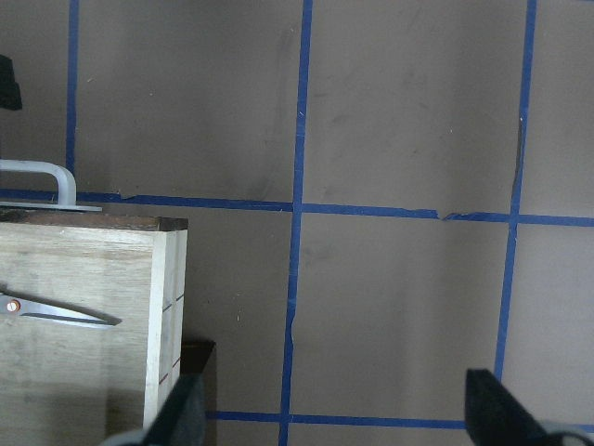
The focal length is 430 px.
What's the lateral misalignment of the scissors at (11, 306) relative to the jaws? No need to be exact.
0.24 m to the left
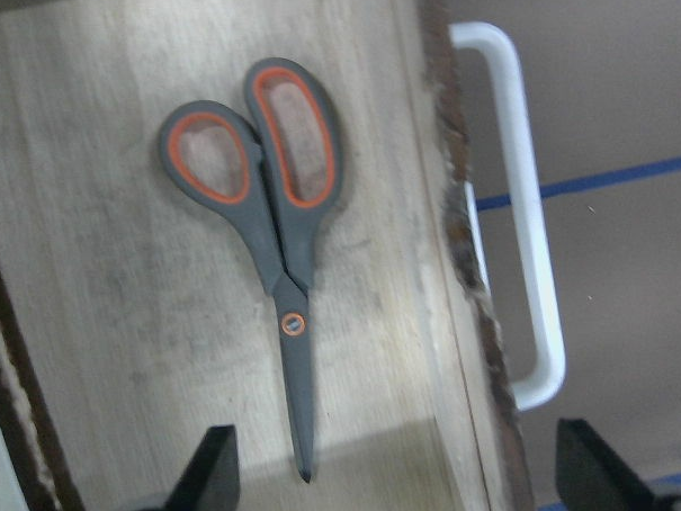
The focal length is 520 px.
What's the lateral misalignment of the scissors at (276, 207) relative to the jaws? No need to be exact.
0.05 m to the left
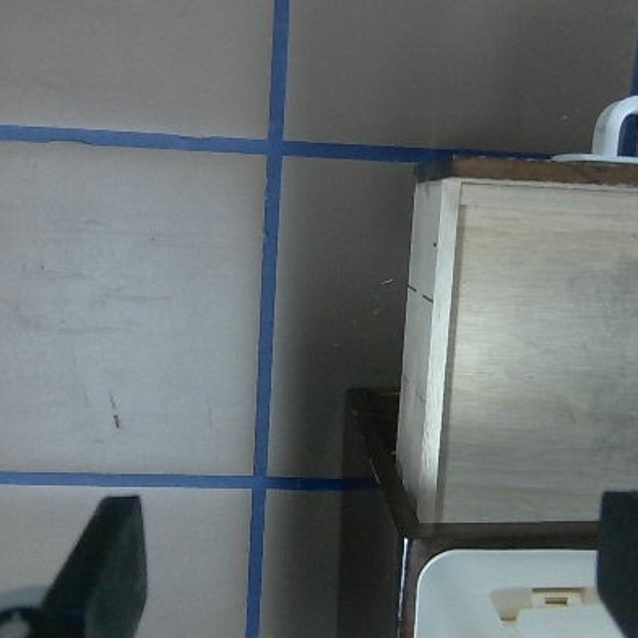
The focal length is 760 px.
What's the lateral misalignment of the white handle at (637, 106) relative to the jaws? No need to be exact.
0.13 m to the right
